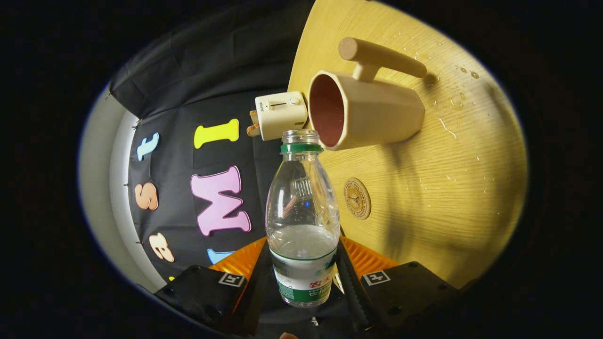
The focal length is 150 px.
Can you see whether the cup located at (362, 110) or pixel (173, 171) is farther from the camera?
Pixel (173, 171)
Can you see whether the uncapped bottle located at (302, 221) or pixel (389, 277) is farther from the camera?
The uncapped bottle located at (302, 221)
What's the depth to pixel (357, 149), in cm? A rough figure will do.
30 cm
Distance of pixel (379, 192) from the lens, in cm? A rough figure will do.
26 cm
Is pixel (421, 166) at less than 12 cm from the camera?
No
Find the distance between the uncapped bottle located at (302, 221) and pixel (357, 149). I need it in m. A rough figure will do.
0.24 m
